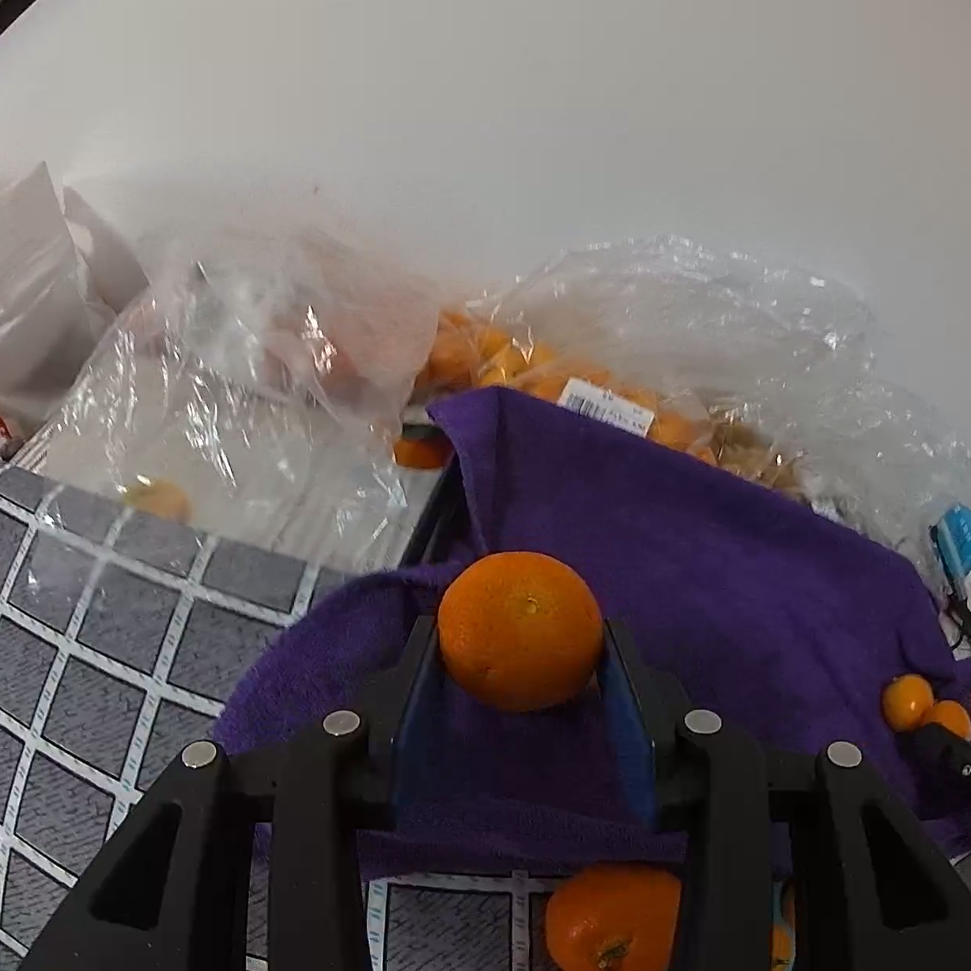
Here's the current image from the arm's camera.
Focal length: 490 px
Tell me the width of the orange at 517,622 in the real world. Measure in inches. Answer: 1.5 inches
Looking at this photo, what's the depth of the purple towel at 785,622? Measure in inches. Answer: 9.3 inches
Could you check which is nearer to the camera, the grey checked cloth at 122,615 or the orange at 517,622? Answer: the orange
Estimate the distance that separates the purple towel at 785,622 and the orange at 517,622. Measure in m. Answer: 0.200 meters
